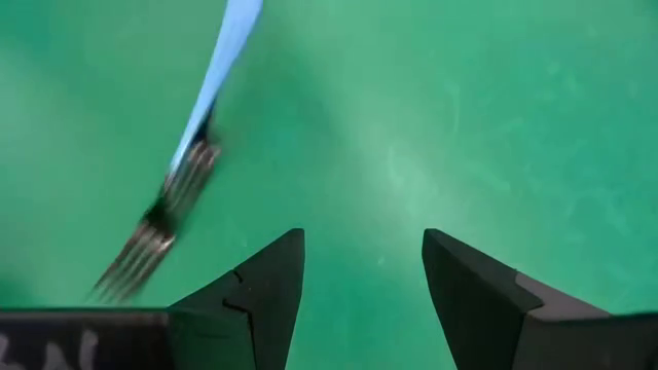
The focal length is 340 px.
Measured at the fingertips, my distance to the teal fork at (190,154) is 16.5 centimetres.
